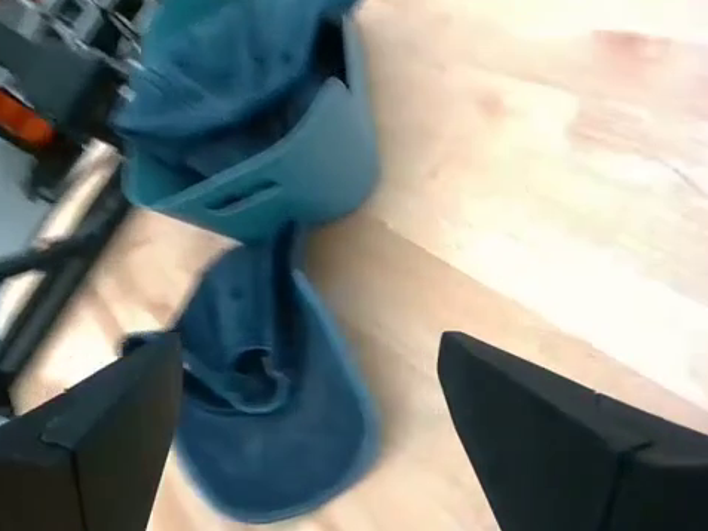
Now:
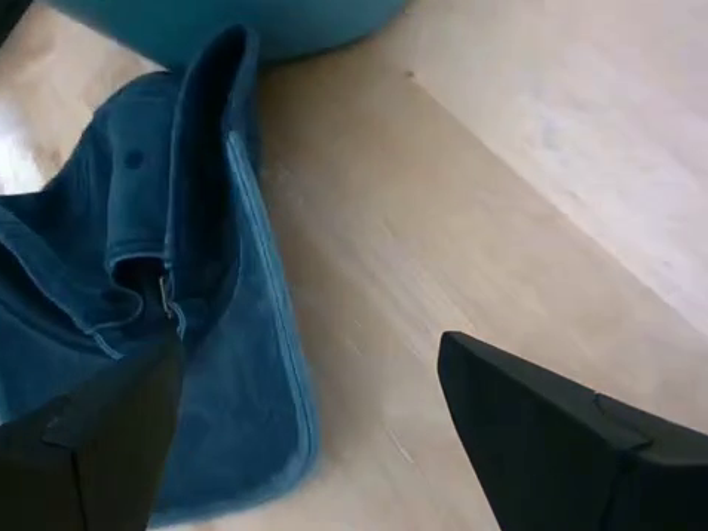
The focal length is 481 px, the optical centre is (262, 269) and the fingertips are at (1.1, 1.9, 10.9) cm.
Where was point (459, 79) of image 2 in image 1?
[412, 223]
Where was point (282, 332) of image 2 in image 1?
[350, 376]
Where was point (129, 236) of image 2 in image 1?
[242, 338]
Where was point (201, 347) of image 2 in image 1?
[295, 398]
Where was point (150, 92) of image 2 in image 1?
[240, 256]
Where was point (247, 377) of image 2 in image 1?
[332, 405]
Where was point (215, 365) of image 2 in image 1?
[307, 407]
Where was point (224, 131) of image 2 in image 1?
[291, 269]
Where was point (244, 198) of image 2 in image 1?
[309, 300]
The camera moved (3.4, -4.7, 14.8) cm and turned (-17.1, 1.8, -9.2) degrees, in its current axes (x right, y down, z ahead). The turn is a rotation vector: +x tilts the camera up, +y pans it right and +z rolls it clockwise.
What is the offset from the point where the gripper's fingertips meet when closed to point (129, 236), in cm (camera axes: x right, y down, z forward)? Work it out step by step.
Same point in image 1: (242, 338)
Lens distortion: small
Without the rotation = (242, 338) rotated by (17.1, -1.8, 9.2) degrees = (227, 189)
Parallax in x = 227 - 129 = 98 px
Pixels from centre = 227 - 262 = -35 px
Depth = (focal length * move right - pixels from centre * move ahead) / parallax = (481 * 3.4 - (-35) * 14.8) / 98 = (1635.4 - (-518)) / 98 = 2153.4 / 98 = 22.0 cm
Right of the camera = (x - centre x) * depth / focal length = (129 - 262) * 22.0 / 481 = -6.1 cm
Down from the camera = (y - centre y) * depth / focal length = (236 - 269) * 22.0 / 481 = -1.5 cm
From the fingertips = (right, down, depth) - fingertips = (-6.1, -1.5, 22.0) - (1.1, 1.9, 10.9) = (-7.2, -3.4, 11.1) cm
Would the fingertips close on that exact spot? no
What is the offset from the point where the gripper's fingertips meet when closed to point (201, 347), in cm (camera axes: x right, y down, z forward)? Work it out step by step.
Same point in image 1: (295, 398)
Lens distortion: small
Without the rotation = (295, 398) rotated by (17.1, -1.8, 9.2) degrees = (270, 254)
Parallax in y = 254 - 347 = -93 px
Pixels from centre = 254 - 269 = -15 px
Depth = (focal length * move down - pixels from centre * move ahead) / parallax = (481 * (-4.7) - (-15) * 14.8) / (-93) = (-2260.7 - (-222)) / (-93) = -2038.7 / (-93) = 21.9 cm
Right of the camera = (x - centre x) * depth / focal length = (201 - 262) * 21.9 / 481 = -2.8 cm
Down from the camera = (y - centre y) * depth / focal length = (347 - 269) * 21.9 / 481 = 3.6 cm
From the fingertips = (right, down, depth) - fingertips = (-2.8, 3.6, 21.9) - (1.1, 1.9, 10.9) = (-3.9, 1.7, 11.0) cm
Would the fingertips close on that exact spot? no
